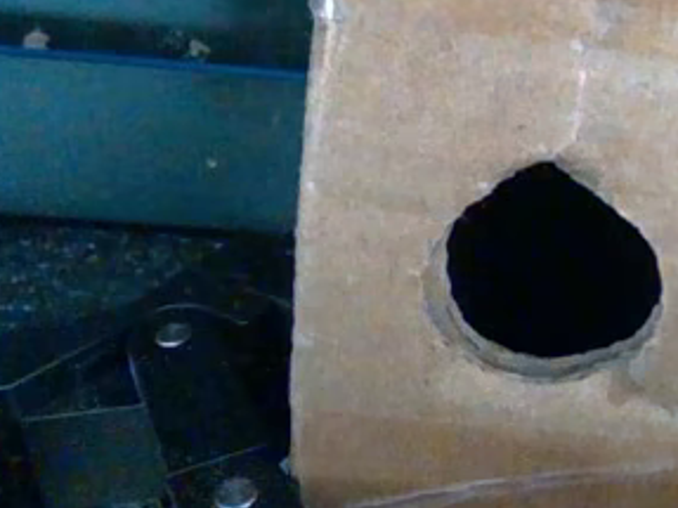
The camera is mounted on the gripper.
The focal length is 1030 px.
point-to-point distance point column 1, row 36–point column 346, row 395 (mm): 154
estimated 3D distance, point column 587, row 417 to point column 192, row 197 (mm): 140
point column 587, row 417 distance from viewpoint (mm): 98
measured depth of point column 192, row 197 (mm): 224
